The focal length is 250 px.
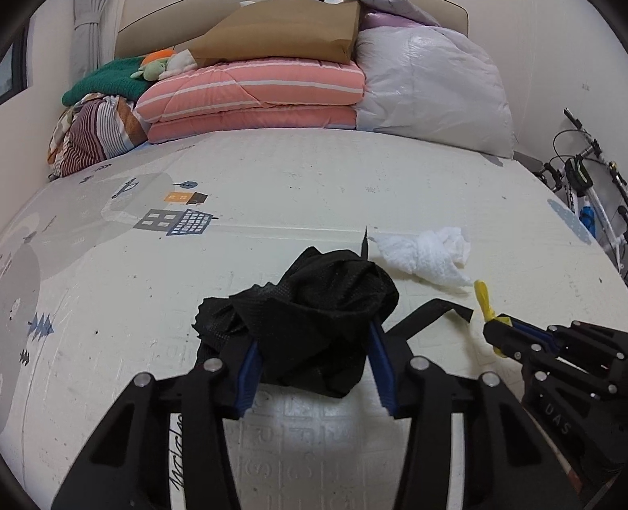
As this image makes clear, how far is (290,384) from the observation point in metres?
0.119

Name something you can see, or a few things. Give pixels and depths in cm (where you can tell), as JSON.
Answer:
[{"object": "crumpled black fabric bag", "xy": [315, 317], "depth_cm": 9.9}, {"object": "bicycle", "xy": [597, 196]}]

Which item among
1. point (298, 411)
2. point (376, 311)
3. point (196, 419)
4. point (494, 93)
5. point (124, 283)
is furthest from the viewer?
point (494, 93)

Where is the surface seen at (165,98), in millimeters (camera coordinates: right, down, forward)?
(-379, -399, 451)

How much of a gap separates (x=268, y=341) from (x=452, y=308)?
162mm

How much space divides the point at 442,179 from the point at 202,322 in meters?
0.412

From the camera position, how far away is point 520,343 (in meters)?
0.105

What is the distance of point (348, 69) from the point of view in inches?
17.80

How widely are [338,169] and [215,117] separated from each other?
0.384 meters

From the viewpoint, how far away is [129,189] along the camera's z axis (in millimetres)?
323

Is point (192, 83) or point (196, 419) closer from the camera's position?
point (196, 419)

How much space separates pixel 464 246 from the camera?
23.3cm

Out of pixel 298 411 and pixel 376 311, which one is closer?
pixel 376 311

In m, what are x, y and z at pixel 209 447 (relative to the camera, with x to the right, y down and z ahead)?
(-0.026, 0.047, 0.043)

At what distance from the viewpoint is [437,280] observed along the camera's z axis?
198mm

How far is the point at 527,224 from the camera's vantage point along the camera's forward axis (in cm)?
29.6

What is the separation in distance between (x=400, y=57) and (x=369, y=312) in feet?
1.983

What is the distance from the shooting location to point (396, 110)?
48.4 cm
